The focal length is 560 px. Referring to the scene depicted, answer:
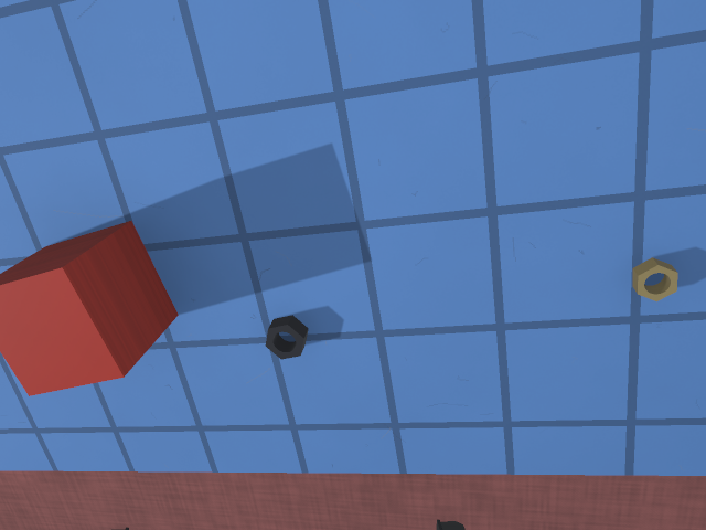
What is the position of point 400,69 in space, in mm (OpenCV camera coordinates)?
(17, -68, 192)

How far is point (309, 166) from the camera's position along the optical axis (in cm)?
21.2

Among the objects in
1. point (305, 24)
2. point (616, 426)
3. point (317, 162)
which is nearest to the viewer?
point (305, 24)

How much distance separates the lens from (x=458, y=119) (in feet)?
0.643

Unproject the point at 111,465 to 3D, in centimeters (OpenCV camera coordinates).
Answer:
(-13.3, 11.0, 30.2)

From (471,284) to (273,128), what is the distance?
9.8 centimetres

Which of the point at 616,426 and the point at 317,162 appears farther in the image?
the point at 616,426

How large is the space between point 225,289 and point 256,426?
7.6cm

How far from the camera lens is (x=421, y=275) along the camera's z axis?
223 millimetres

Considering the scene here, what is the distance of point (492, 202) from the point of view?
0.206m

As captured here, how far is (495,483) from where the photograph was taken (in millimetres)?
263

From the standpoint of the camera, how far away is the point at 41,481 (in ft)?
1.044

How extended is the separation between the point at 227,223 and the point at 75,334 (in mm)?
71

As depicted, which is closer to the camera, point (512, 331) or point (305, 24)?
point (305, 24)

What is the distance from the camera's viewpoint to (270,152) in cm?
21.2

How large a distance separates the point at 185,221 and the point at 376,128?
89 millimetres

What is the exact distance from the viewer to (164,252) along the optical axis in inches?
9.38

